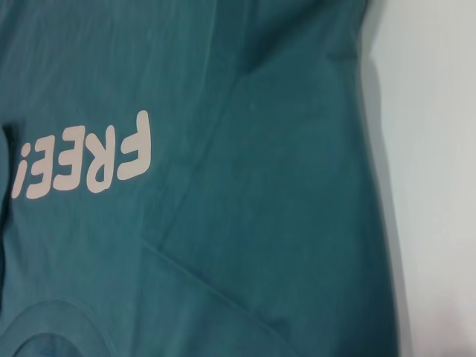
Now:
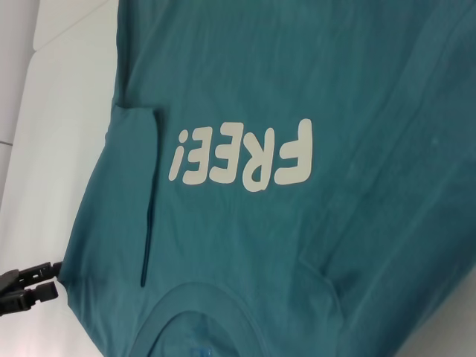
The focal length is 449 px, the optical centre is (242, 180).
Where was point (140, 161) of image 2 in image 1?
out of view
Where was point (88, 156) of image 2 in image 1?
out of view
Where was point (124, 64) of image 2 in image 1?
out of view
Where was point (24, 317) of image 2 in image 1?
out of view
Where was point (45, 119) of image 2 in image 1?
out of view
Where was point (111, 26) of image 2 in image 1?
out of view
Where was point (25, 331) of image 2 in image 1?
out of view
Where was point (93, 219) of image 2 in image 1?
out of view
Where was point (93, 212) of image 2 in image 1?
out of view
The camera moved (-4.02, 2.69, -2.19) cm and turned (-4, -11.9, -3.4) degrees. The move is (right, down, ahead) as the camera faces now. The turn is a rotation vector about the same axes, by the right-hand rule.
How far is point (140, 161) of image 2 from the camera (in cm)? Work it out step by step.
In image 1: out of view, so can't triangulate
Depth: about 49.0 cm
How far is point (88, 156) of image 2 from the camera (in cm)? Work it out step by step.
In image 1: out of view, so can't triangulate
Depth: about 60.2 cm
